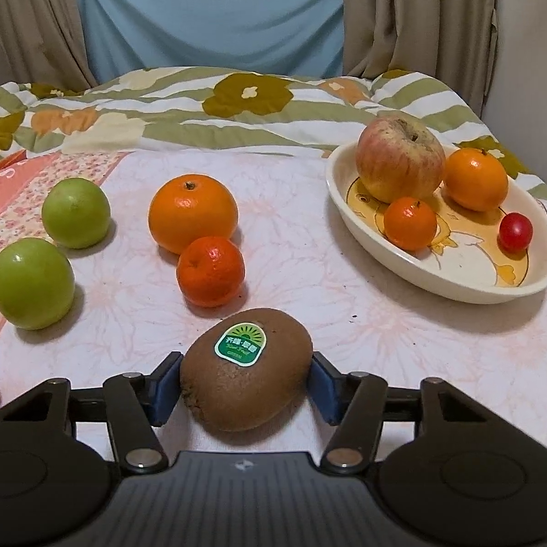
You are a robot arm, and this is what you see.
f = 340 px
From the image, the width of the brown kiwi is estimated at 0.054 meters.
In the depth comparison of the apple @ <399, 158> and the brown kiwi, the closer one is the brown kiwi.
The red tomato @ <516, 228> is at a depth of 0.198 meters.
